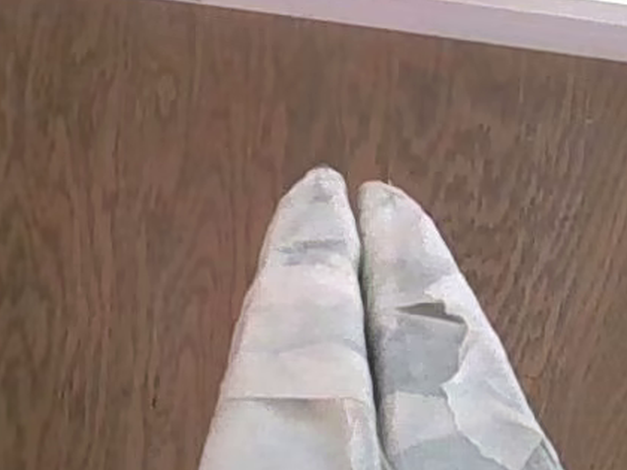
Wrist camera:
Estimate the camera's range to point (187,434). No need to be exact. -> 587 mm.
Estimate the camera's range to point (609,11). No need to be exact. -> 599 mm.
Estimate the camera's range to point (556,30). No need to be exact. -> 630 mm.
